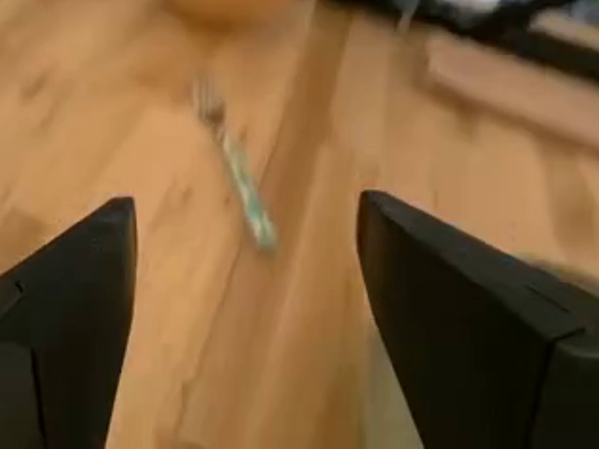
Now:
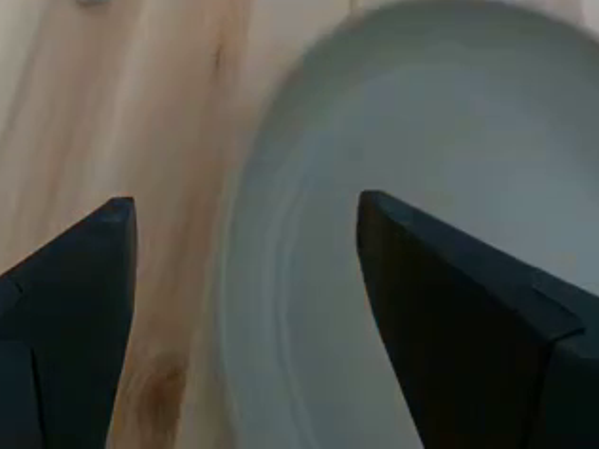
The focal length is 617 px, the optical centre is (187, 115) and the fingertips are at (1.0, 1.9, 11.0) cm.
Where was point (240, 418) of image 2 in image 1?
out of view
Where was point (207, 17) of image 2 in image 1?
[337, 264]
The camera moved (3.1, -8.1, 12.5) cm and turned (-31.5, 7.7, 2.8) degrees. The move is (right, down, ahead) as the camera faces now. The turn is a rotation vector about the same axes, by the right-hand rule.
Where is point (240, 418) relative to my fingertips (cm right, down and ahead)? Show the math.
In image 1: out of view, so can't triangulate
Depth by eye ≈ 18.9 cm
Right of the camera = (x - centre x) · depth / focal length = (240 - 187) · 18.9 / 617 = 1.6 cm
Down from the camera = (y - centre y) · depth / focal length = (418 - 115) · 18.9 / 617 = 9.3 cm
From the fingertips = (right, down, depth) - fingertips = (1.6, 9.3, 18.9) - (1.0, 1.9, 11.0) = (0.6, 7.4, 7.9) cm
Is that point where the fingertips would close? no
